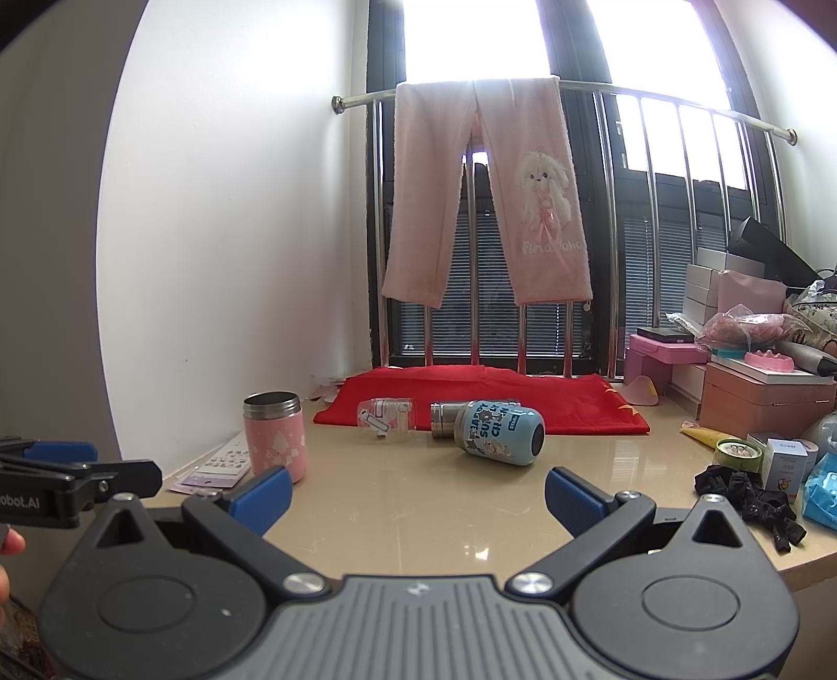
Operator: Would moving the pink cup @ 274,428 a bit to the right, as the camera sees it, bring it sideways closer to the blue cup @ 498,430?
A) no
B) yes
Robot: B
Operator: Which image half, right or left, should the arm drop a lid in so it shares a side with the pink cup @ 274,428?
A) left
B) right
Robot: A
